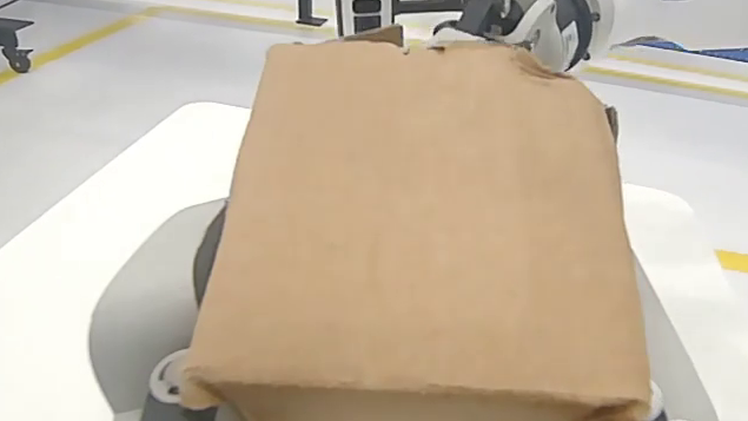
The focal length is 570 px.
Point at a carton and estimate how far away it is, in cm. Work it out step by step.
Location: (423, 243)
Opposite edges: (215, 258), (644, 316)
Span in the image = √((644 - 215)² + (316 - 258)²) = 433 px
True span ≈ 7.0 cm
Depth = focal length · true span / span in the image = 570 · 7.0 / 433 = 9.2 cm
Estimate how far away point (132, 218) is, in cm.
46.8
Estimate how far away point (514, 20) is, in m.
0.281
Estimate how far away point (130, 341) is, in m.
0.095
